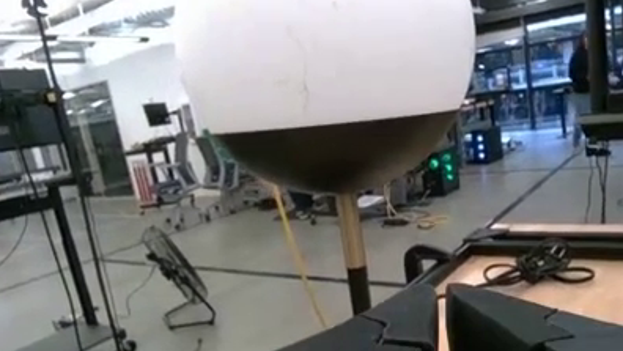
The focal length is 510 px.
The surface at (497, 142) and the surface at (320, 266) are 2.51 metres apart.
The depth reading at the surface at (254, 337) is 2.62 metres.
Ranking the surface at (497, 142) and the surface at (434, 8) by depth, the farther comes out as the surface at (497, 142).
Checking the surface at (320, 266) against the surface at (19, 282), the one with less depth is the surface at (320, 266).
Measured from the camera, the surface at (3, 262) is 4.41 metres away.
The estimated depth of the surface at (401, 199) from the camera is 4.62 metres.
